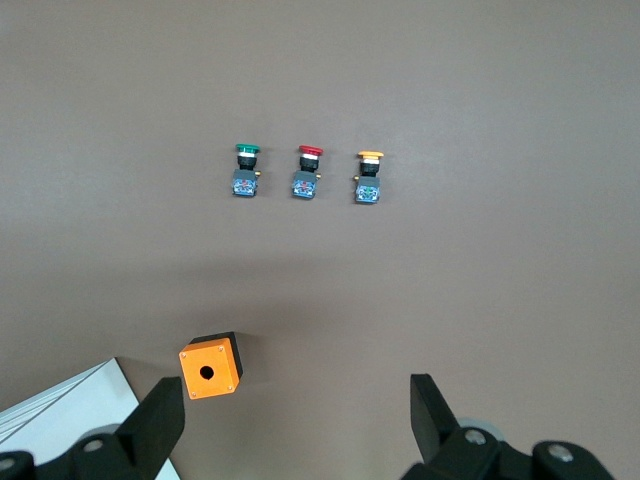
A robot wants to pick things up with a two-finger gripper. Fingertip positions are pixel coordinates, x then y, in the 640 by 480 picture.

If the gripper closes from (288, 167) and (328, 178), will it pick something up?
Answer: Yes

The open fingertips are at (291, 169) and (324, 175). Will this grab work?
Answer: Yes

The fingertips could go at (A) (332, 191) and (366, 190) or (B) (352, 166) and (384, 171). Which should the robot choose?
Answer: B

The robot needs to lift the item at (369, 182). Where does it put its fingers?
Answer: [[351, 176], [384, 178]]

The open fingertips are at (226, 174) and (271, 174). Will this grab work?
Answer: Yes

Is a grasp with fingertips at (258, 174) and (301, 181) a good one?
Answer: No

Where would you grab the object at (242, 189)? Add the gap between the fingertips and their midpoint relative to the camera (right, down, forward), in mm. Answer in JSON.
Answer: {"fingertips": [[231, 168], [266, 173]], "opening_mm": 55, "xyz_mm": [-116, -112, 613]}

